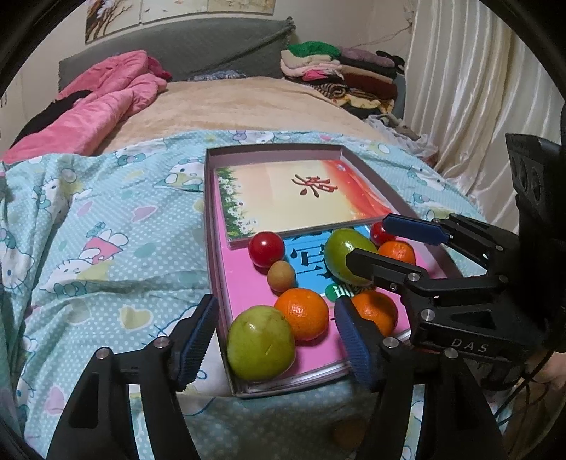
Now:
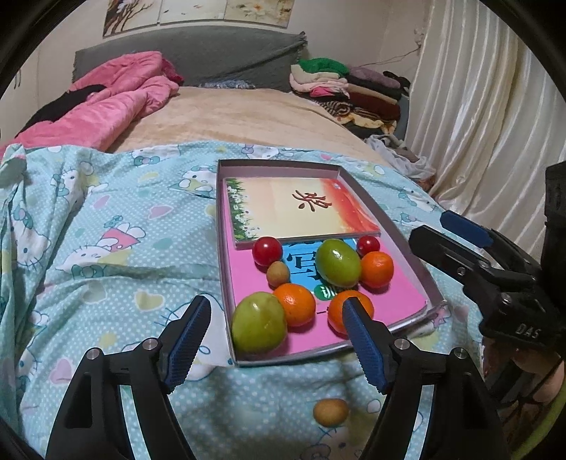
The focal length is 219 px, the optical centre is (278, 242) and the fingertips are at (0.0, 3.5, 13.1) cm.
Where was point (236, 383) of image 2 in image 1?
[237, 418]
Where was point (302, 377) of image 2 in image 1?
[317, 404]
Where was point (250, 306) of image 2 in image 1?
[245, 327]
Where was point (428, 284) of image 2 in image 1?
[452, 273]
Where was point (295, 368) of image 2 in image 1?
[307, 395]
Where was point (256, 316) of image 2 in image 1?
[254, 340]
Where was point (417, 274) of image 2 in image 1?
[438, 261]
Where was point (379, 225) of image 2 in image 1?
[392, 208]
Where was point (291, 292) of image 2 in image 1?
[297, 300]
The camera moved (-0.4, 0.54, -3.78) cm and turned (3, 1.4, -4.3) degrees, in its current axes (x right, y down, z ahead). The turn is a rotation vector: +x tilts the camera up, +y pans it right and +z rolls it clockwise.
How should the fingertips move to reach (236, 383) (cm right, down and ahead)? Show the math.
In image 1: (237, 418)
Lens distortion: too large to triangulate
Depth ~ 12.4 cm
Right of the camera ~ -2.9 cm
Down from the camera ~ 9.6 cm
Offset = (right, down, depth) - fingertips = (-2.9, 9.6, 12.4) - (0.0, 3.5, 13.1) = (-2.9, 6.1, -0.7) cm
Is that point where the fingertips would close? no
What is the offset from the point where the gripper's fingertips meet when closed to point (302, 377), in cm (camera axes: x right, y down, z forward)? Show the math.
In image 1: (317, 404)
Lens distortion: too large to triangulate
Depth ~ 13.6 cm
Right of the camera ~ 1.7 cm
Down from the camera ~ 9.8 cm
Offset = (right, down, depth) - fingertips = (1.7, 9.8, 13.6) - (0.0, 3.5, 13.1) = (1.7, 6.3, 0.5) cm
Is that point where the fingertips would close? no
